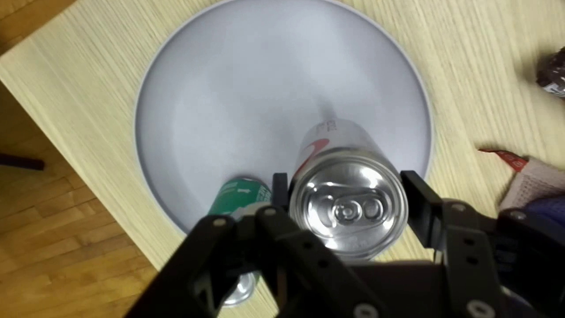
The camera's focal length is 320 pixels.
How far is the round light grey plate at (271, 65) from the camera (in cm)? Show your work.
Real span ≈ 24.4 cm
Edge pixels: (135, 133), (413, 67)
Span in pixels = sqrt((413 - 135)^2 + (133 - 67)^2) = 286 px
Depth = focal length * real span / span in pixels = 320 * 24.4 / 286 = 27.3 cm
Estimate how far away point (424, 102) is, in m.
0.264
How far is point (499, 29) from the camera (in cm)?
24.7
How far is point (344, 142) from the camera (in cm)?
15.8
